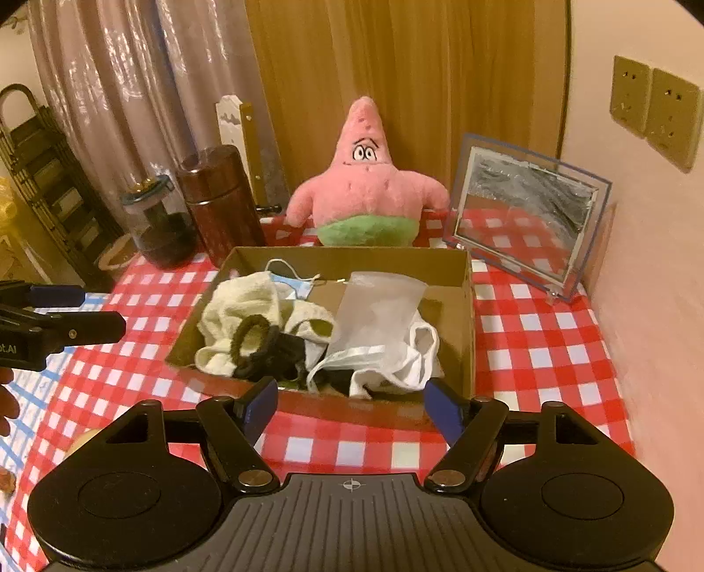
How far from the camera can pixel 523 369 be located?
340 millimetres

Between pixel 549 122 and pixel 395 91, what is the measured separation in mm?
266

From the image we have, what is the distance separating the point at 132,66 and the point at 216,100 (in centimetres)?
54.7

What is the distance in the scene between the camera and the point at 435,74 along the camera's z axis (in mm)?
404

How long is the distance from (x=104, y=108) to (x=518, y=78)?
1.924 meters

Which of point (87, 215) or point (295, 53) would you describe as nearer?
point (295, 53)

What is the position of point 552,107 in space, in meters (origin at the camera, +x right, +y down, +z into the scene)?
(0.332, -0.325, 0.395)

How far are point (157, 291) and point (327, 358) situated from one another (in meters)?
0.409

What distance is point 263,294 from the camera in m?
0.353

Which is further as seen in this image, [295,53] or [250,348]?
[295,53]

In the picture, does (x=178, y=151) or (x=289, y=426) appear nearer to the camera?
(x=289, y=426)

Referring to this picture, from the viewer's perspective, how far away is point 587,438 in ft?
0.209

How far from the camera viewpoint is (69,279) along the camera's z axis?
4.915ft

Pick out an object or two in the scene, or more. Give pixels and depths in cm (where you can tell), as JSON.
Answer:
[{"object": "pale blue face mask", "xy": [295, 284]}, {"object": "translucent white pouch", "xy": [378, 312], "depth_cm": 35.5}, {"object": "red-and-white checked tablecloth", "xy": [549, 343], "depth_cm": 35.5}]

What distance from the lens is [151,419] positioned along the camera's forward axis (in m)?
0.071

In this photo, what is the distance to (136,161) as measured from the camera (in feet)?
4.767

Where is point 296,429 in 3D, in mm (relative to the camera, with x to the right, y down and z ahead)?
(-59, 134, 334)

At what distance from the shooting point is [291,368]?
0.330 metres
